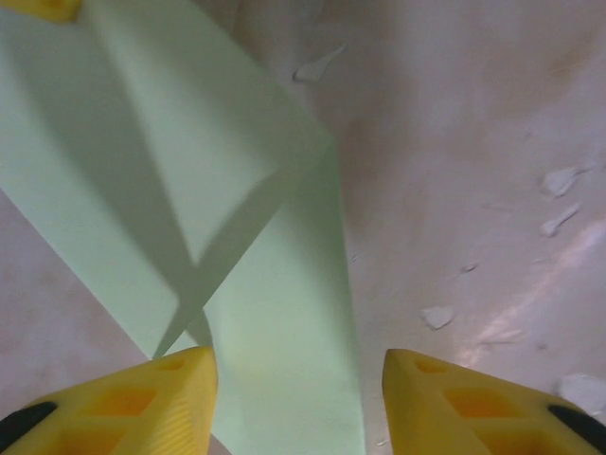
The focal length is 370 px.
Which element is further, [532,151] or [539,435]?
[532,151]

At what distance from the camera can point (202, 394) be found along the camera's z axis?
8.3cm

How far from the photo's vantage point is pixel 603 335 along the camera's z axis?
0.097 meters

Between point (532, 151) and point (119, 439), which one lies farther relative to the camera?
point (532, 151)

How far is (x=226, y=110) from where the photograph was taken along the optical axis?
109 millimetres

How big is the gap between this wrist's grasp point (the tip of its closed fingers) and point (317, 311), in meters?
0.018

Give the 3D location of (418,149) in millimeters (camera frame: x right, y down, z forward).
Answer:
(33, -22, 102)

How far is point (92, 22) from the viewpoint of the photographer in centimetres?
11.5

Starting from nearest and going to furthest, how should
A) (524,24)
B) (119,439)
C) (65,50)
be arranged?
(119,439)
(524,24)
(65,50)

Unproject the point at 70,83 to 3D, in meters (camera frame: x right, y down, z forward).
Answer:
(-0.072, -0.046, 0.117)

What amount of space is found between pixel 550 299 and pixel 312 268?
0.064m

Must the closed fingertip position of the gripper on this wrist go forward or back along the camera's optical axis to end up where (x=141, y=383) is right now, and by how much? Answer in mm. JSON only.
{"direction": "back", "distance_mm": 22}

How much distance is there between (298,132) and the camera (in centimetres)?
10.6

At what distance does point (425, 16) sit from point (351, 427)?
0.118m

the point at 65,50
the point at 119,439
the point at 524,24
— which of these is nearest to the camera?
the point at 119,439

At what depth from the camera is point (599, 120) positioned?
3.71 inches

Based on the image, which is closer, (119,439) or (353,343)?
(119,439)

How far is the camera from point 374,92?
0.103m

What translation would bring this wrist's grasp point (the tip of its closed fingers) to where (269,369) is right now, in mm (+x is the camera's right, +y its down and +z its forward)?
(-9, 7, 18)

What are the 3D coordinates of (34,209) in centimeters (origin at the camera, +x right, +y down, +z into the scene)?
(-8.9, -0.7, 12.4)

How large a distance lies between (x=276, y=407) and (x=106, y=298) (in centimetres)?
6.5

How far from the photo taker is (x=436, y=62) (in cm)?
10.0

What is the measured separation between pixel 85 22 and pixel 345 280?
0.113 meters

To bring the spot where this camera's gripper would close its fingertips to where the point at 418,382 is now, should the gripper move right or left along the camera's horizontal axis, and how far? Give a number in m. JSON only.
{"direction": "right", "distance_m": 0.023}

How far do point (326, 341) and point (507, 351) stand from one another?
0.163ft

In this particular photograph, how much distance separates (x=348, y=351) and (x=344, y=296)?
0.016 meters

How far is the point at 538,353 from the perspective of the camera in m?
0.100
